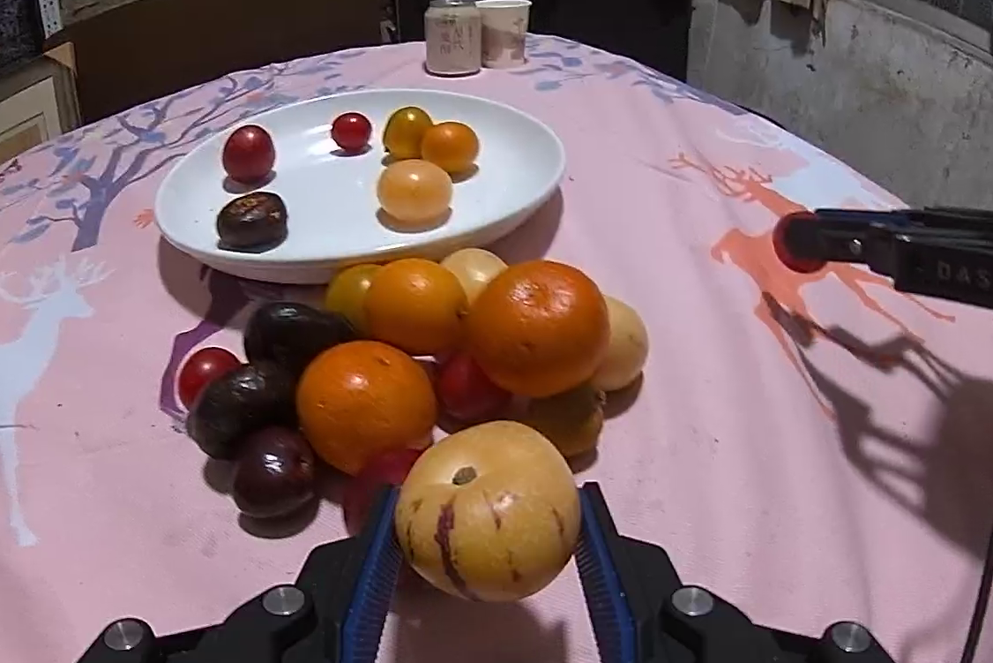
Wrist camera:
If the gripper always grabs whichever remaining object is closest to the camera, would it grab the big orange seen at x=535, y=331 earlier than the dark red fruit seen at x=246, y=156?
yes
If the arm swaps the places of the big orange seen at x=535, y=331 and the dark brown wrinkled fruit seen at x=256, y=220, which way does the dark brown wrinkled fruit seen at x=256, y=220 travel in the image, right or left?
right
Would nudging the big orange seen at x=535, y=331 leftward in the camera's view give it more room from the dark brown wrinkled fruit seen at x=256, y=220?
no
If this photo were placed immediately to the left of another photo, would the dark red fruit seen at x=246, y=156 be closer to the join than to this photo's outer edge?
no
